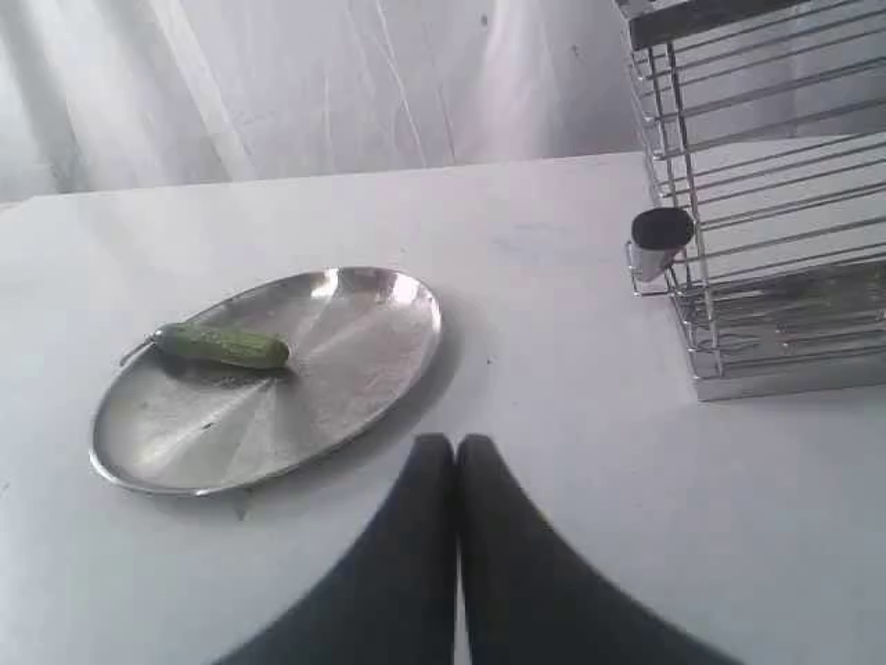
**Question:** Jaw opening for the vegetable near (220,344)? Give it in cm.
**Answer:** 2.9 cm

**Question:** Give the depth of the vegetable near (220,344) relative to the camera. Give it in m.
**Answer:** 0.544 m

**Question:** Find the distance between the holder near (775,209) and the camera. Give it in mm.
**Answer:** 585 mm

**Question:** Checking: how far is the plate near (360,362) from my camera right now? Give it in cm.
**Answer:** 51.1 cm

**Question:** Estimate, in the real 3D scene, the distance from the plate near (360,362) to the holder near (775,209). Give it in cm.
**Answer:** 37.3 cm

